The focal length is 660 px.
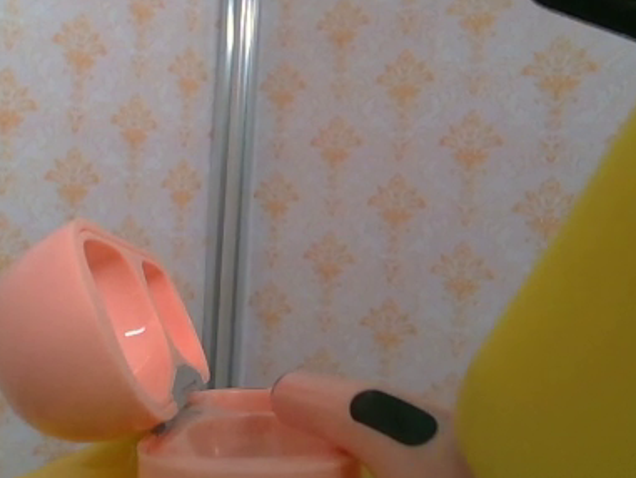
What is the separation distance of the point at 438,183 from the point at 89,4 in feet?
1.191

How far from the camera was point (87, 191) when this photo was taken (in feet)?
1.944

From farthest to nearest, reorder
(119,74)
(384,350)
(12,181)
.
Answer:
(384,350) > (119,74) > (12,181)

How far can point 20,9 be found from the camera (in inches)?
20.28

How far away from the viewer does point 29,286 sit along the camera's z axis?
0.173ft

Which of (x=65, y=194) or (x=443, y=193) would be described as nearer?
(x=65, y=194)

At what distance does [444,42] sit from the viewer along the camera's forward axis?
62.8 centimetres

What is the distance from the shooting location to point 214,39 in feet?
2.364

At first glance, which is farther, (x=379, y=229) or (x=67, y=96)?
(x=379, y=229)

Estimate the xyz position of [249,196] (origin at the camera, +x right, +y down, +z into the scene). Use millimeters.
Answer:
(-78, -48, 739)

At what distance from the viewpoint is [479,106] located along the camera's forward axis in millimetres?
613

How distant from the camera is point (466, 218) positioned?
62.1 cm

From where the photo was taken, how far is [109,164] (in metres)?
0.611

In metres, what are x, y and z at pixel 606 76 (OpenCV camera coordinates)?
(0.235, -0.134, 0.560)

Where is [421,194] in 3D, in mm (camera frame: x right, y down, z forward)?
(98, -43, 643)

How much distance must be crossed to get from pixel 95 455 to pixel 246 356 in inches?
27.39

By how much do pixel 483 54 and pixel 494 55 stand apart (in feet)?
0.035

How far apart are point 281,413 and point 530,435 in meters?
0.027

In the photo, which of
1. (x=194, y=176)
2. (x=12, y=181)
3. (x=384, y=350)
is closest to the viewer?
(x=12, y=181)

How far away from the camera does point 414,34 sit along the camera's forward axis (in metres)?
0.643

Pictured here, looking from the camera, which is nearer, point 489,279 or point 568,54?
point 568,54

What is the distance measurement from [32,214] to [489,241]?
0.406 metres

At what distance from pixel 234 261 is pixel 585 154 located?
36.9 centimetres
